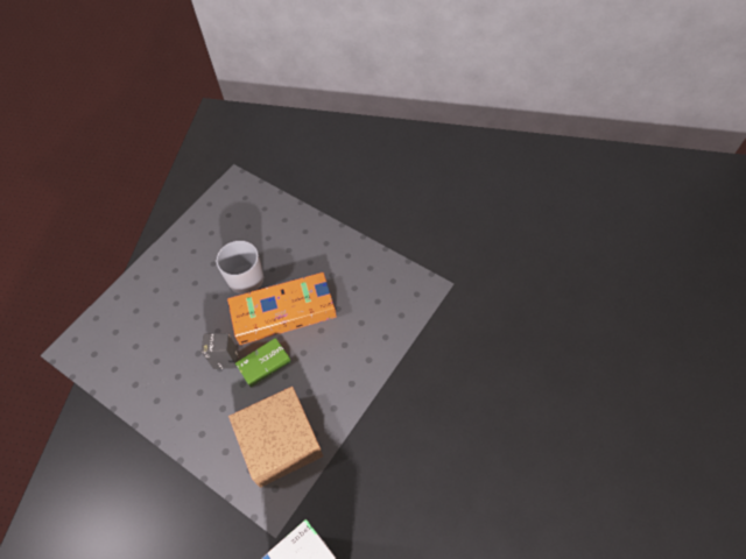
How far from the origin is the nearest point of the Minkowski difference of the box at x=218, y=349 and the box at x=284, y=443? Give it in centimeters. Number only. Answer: 8.0
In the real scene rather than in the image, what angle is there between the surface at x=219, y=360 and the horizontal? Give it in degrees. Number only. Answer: 90
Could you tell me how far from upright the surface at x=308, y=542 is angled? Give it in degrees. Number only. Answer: 90
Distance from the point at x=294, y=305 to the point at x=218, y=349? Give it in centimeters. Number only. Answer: 12.6
